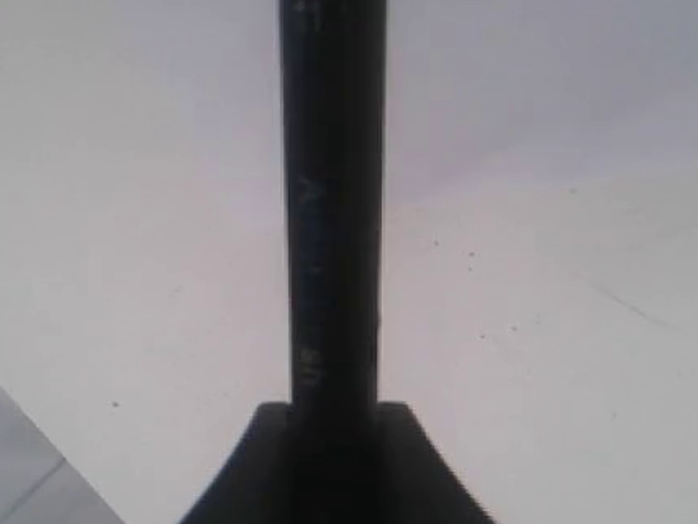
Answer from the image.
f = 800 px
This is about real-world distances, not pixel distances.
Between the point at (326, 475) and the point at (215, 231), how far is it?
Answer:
0.122 m
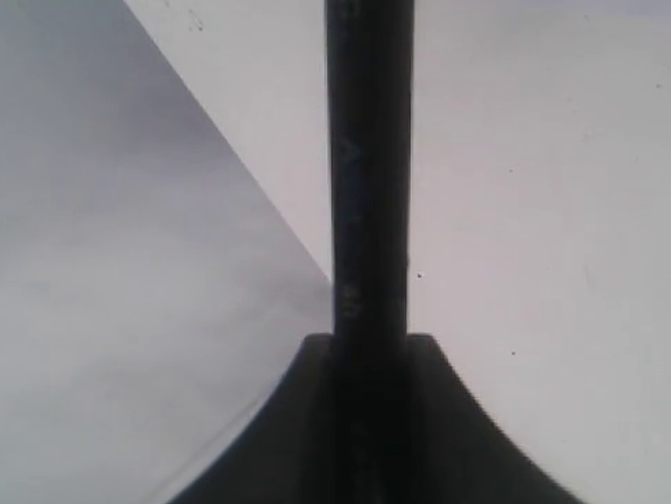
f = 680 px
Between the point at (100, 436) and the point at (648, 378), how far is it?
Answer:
0.247 m
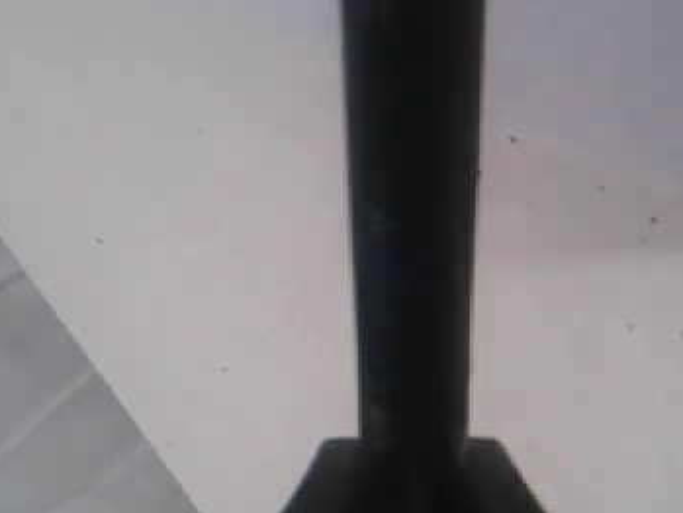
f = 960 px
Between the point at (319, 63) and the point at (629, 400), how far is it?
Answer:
0.074 m
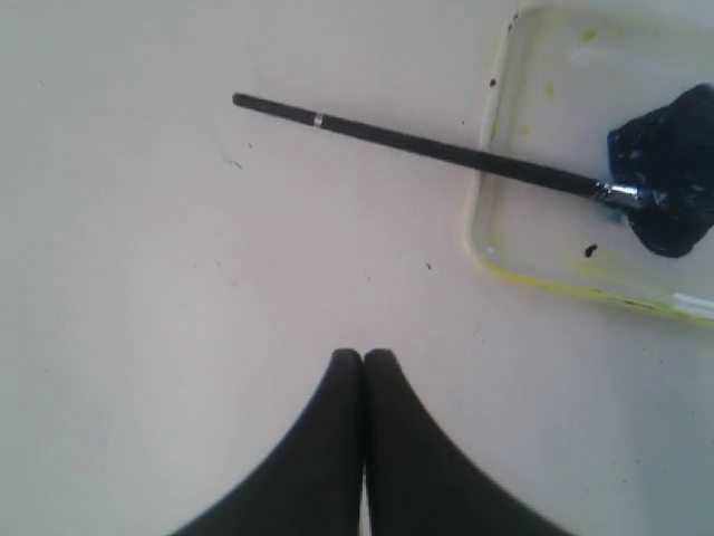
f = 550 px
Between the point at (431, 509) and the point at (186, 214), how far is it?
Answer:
0.338 m
